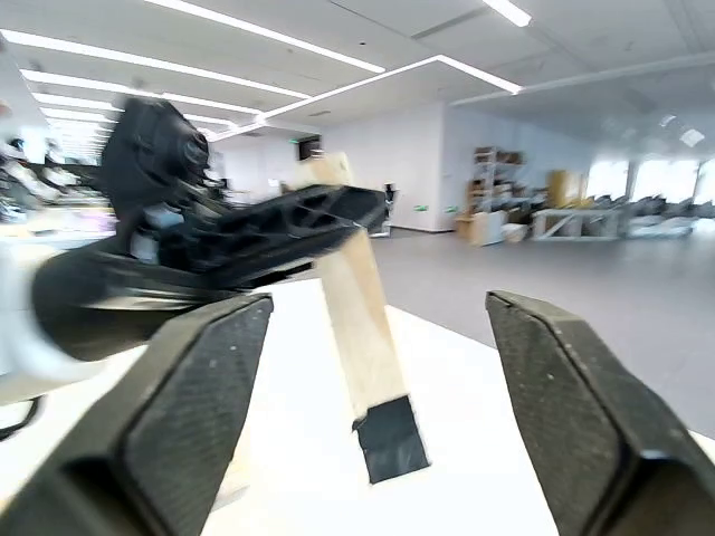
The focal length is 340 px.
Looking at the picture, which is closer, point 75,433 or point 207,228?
point 75,433

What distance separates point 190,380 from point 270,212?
84 millimetres

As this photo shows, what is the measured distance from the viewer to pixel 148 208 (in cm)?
14.5

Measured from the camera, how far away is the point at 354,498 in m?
0.276

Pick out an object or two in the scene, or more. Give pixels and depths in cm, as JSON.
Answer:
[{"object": "black end cap", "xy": [389, 439], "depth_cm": 14.6}]

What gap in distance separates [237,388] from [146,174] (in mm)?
121

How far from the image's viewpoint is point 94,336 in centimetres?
14.1

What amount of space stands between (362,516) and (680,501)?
265 millimetres

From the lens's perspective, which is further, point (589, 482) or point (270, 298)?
point (270, 298)

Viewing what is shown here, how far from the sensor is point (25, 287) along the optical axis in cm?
13.8

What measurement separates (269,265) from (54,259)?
93 millimetres

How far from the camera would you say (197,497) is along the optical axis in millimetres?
63

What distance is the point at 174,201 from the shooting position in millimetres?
147

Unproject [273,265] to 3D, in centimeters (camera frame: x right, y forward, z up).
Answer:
(-3.9, 13.4, 0.7)

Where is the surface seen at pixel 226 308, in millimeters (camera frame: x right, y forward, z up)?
(-34, 78, -6)

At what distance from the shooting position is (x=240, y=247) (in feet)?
0.446

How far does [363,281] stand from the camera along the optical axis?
0.490ft

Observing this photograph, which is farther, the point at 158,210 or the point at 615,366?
the point at 158,210
